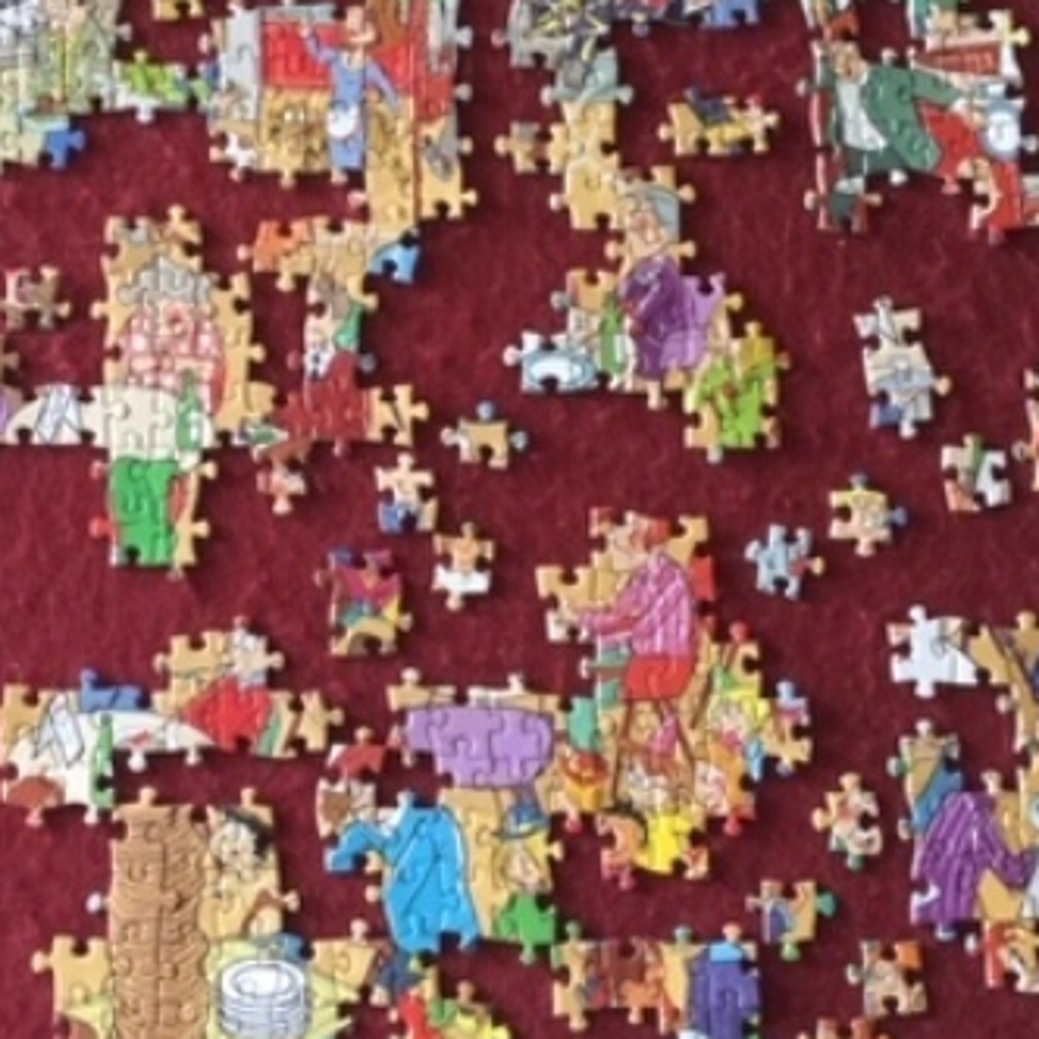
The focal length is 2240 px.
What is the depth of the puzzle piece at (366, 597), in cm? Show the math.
Endpoints: (367, 551), (366, 655)
Actual size ~ 3.3 cm
Apparent size = sqrt((367 - 366)**2 + (655 - 551)**2) = 104 px
Depth = focal length * actual size / apparent size = 2240 * 3.3 / 104 = 71.1 cm
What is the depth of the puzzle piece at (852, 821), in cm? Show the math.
Endpoints: (825, 792), (880, 854)
Actual size ~ 2.6 cm
Apparent size = sqrt((880 - 825)**2 + (854 - 792)**2) = 83 px
Depth = focal length * actual size / apparent size = 2240 * 2.6 / 83 = 70.2 cm
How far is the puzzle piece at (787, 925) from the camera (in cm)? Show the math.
Endpoints: (813, 880), (765, 945)
Actual size ~ 2.5 cm
Apparent size = sqrt((813 - 765)**2 + (945 - 880)**2) = 81 px
Depth = focal length * actual size / apparent size = 2240 * 2.5 / 81 = 69.1 cm
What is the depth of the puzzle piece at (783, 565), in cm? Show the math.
Endpoints: (745, 559), (823, 559)
Actual size ~ 2.5 cm
Apparent size = 823 - 745 = 78 px
Depth = focal length * actual size / apparent size = 2240 * 2.5 / 78 = 71.8 cm
